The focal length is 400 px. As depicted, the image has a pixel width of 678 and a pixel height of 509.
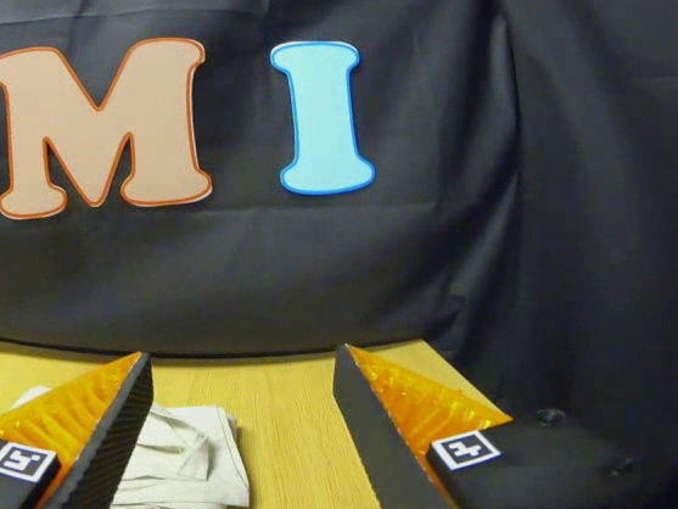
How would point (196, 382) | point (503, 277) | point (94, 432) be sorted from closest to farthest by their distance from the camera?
point (94, 432)
point (196, 382)
point (503, 277)

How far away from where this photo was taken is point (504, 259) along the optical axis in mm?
785

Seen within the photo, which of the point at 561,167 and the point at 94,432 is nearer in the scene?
the point at 94,432

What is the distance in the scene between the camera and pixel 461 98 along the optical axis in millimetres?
675

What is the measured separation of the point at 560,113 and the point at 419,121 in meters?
0.280

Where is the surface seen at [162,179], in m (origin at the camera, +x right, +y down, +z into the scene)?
(-0.281, -0.133, 0.564)

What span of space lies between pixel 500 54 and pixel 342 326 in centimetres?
70.8

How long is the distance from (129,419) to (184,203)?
0.544m

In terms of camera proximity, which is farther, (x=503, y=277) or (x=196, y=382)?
(x=503, y=277)

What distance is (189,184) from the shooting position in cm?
58.3

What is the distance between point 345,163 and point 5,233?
0.622 metres

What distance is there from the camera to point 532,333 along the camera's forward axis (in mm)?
728

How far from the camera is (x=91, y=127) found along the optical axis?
493 mm

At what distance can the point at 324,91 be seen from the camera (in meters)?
0.617

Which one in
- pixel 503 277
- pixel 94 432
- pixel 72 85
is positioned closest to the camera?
pixel 94 432

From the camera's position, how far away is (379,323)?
0.753m

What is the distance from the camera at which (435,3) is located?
0.634 metres

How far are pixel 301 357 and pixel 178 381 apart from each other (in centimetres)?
23.4

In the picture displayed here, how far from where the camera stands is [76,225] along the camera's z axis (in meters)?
0.536

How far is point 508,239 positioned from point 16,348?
3.485 feet

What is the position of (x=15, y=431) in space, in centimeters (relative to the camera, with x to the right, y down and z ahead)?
(-8.2, 6.3, 7.0)

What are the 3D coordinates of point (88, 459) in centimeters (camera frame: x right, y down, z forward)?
(-5.6, 6.3, 7.1)

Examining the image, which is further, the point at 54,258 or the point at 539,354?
the point at 539,354
